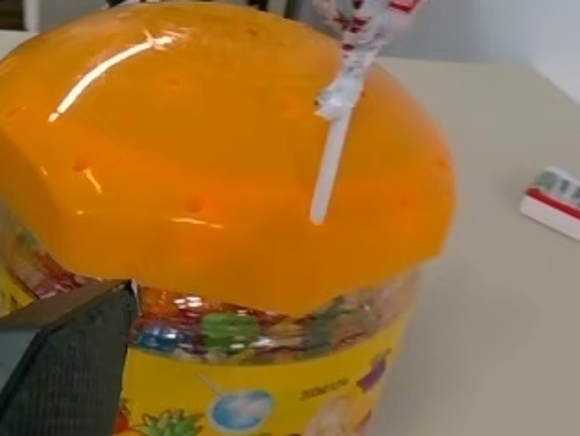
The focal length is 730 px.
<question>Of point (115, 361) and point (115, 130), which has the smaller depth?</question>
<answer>Point (115, 361).</answer>
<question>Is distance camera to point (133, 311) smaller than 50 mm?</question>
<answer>No.</answer>
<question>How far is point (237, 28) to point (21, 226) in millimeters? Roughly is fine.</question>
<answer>~88 mm.</answer>
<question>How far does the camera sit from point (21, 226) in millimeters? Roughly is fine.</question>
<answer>~199 mm.</answer>
